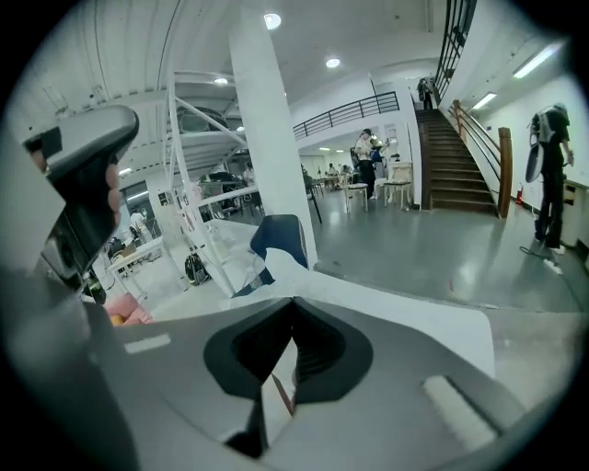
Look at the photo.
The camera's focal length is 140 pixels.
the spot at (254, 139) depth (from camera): 78.9 cm
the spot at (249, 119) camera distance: 74.4 cm
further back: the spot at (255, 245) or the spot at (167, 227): the spot at (167, 227)
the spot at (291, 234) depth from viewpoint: 79.0 cm
